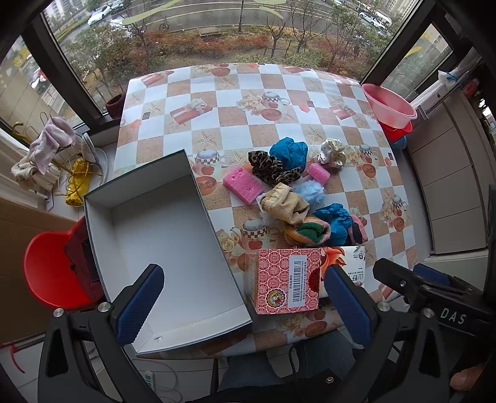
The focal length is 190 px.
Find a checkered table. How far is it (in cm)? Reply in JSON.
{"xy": [235, 86], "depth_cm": 42.7}
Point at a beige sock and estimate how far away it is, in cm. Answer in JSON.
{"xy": [285, 205], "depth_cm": 27.8}
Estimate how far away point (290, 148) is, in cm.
34.7
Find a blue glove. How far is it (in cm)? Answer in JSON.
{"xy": [333, 222], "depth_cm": 31.9}
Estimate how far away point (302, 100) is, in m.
0.443
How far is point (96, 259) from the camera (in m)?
0.227
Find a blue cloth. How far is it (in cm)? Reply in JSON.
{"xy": [288, 152], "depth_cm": 34.7}
